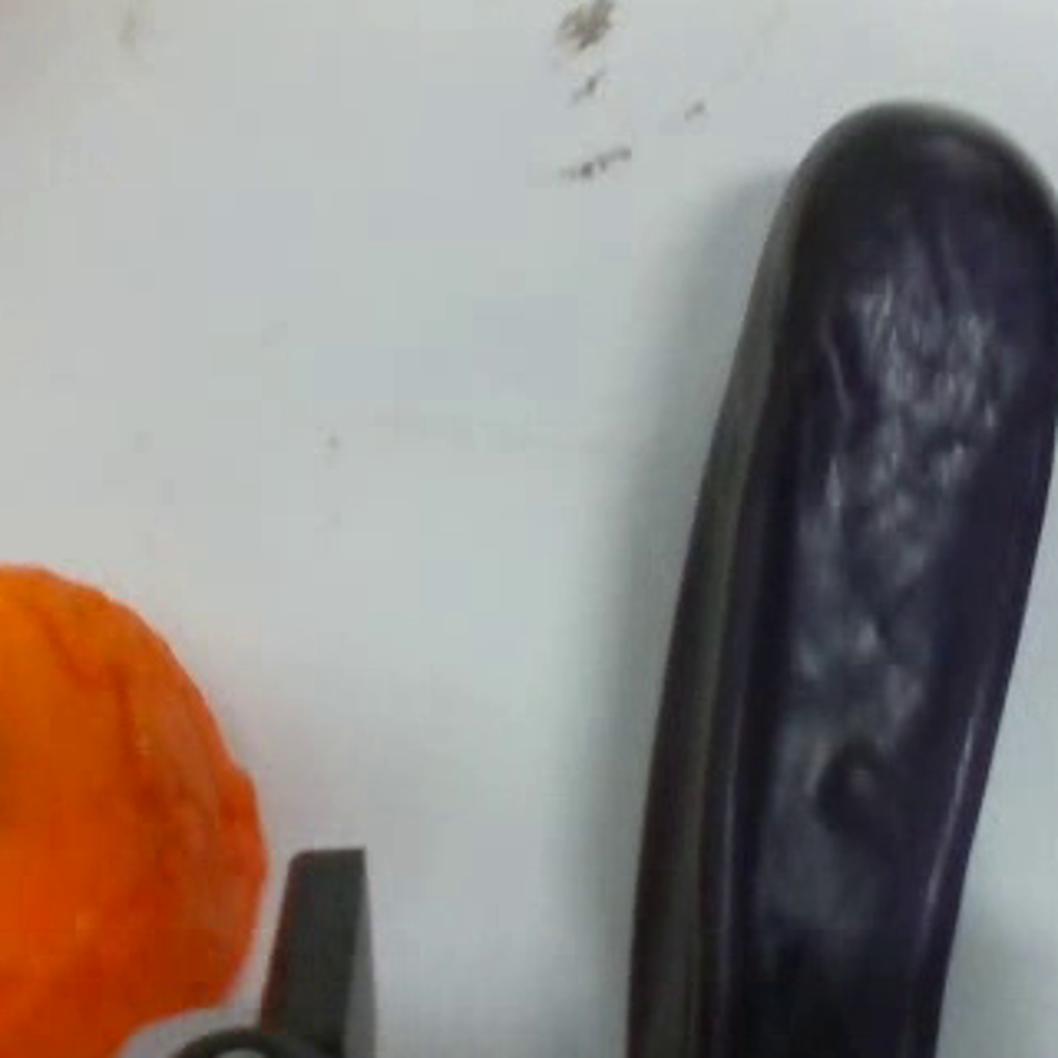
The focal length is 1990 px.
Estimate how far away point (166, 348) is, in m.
0.263
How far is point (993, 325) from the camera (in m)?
0.236
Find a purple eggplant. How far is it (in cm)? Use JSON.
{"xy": [848, 695], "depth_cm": 22.8}
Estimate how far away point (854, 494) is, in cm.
23.2
